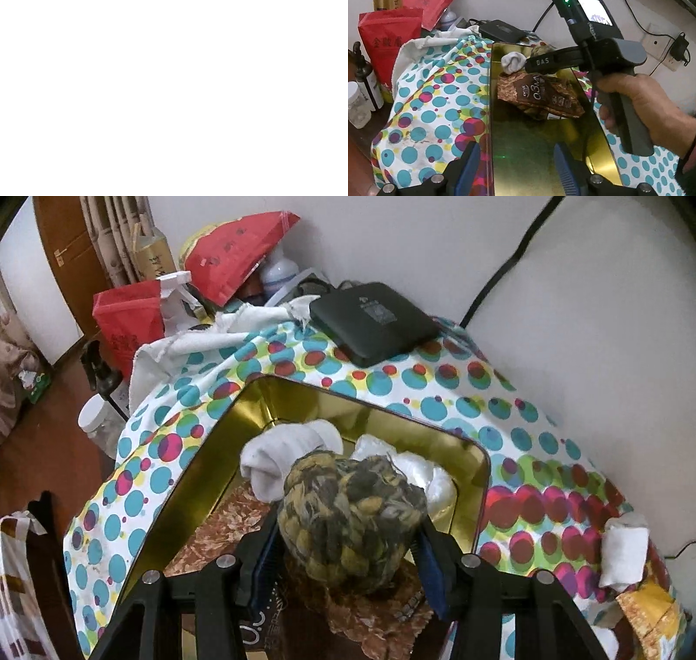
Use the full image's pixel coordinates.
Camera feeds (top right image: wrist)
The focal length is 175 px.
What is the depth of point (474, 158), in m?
0.102
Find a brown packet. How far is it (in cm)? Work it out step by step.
Pixel: (539, 98)
Edges: (497, 86), (581, 105)
Size in the image = sqrt((581 - 497)**2 + (105 - 86)**2) = 86 px
True size ~ 13.3 cm
Distance from the camera = focal length * true size / size in the image = 175 * 13.3 / 86 = 27.1 cm
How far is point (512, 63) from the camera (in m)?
0.298
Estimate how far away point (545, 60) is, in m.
0.203
